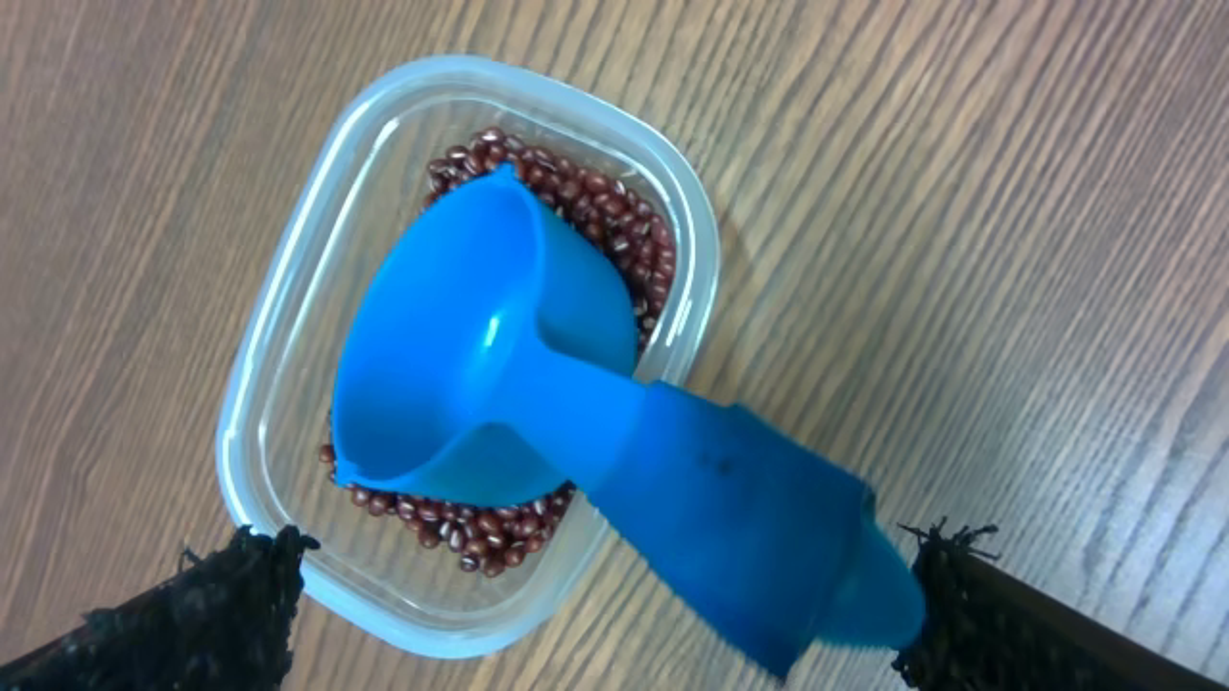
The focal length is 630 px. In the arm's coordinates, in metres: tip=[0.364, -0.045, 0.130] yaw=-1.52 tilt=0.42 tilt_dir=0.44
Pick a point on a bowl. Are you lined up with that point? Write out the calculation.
Bowl: at (446, 613)
Spot straight below the gripper: (673, 424)
Gap right in the picture ≈ -0.059 m
Gap up in the picture ≈ -0.045 m
Picture right, in the arm's axes = (cos(yaw), sin(yaw)) = (cos(-1.52), sin(-1.52)) = (0.051, -0.999)
Picture up, in the arm's axes = (-sin(yaw), cos(yaw)) = (0.999, 0.051)
Move = gap right * picture right + gap up * picture up = -0.059 * (0.051, -0.999) + (-0.045) * (0.999, 0.051) = (-0.048, 0.057) m
Target = tip + move = (0.364, -0.045) + (-0.048, 0.057) = (0.316, 0.012) m
Length of the move = sqrt((-0.048)^2 + 0.057^2) = 0.075 m
Lined up (within 0.02 m)? 0.075 >= 0.02, so no
